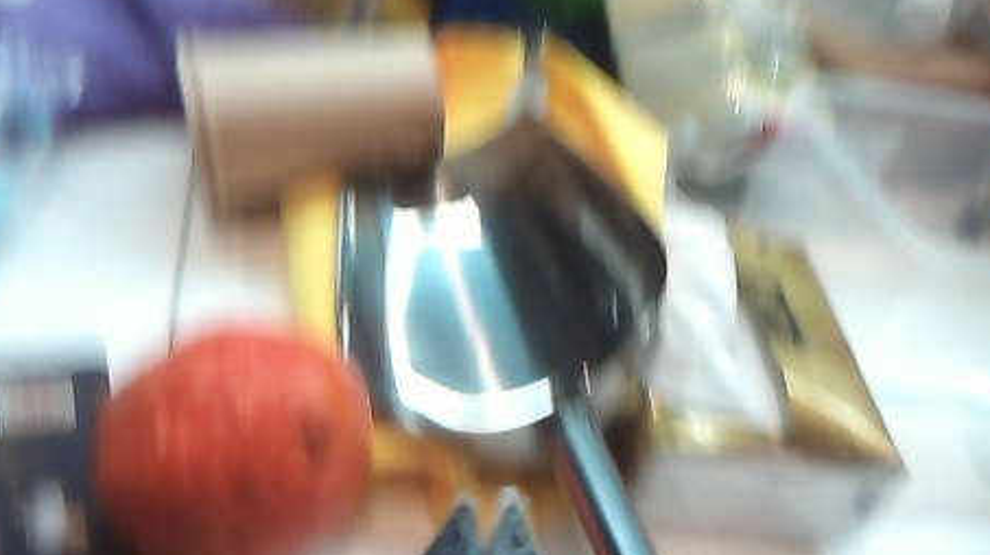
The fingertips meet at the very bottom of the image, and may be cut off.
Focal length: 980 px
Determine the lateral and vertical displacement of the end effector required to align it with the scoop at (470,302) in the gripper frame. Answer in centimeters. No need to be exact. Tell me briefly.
Go 4 centimeters left and 13 centimeters down.
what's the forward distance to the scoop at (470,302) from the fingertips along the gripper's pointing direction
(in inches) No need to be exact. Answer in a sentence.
The forward distance from the fingertips along the tool axis to the scoop at (470,302) is 9 inches.
